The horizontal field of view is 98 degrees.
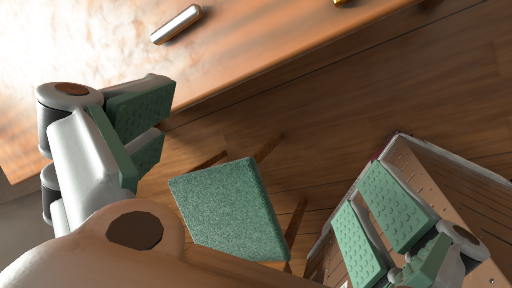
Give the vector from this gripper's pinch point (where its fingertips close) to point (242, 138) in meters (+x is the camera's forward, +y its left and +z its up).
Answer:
(1.159, 0.081, 0.041)

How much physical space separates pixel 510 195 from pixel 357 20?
2.472ft

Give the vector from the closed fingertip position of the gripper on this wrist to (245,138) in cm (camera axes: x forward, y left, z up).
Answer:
(115.1, 6.4, 4.0)

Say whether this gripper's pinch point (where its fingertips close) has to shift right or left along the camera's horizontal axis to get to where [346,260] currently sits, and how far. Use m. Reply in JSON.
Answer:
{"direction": "right", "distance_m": 0.043}

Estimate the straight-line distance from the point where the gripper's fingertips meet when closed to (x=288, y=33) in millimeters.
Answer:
287

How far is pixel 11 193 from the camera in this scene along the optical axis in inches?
63.84

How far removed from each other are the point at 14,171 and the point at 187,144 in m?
0.774

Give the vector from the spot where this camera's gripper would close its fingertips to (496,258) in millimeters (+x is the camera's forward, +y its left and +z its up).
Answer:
(154, -299, -135)

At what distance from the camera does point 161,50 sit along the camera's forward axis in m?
0.446

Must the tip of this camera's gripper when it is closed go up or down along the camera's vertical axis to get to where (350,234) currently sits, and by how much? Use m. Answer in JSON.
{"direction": "down", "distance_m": 0.040}

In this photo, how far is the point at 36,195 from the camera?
1.882 meters

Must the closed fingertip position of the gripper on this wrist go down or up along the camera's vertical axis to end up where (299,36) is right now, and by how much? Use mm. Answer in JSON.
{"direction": "up", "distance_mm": 173}

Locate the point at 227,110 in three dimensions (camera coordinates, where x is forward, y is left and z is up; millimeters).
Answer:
(1274, 162, 190)

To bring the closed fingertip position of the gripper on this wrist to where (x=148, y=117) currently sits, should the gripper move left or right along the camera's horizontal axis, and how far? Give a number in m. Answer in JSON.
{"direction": "left", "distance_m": 0.051}

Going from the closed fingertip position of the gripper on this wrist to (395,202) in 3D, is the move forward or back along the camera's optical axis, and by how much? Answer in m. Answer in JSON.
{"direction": "back", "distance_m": 0.030}

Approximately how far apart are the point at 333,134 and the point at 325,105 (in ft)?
0.478

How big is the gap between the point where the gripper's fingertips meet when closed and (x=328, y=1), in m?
0.297

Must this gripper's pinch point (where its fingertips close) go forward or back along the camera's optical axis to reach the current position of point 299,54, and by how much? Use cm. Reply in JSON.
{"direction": "forward", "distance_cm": 22.7}

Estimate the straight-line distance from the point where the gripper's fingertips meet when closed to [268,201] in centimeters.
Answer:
72.1

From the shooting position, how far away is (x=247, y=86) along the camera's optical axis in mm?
1187
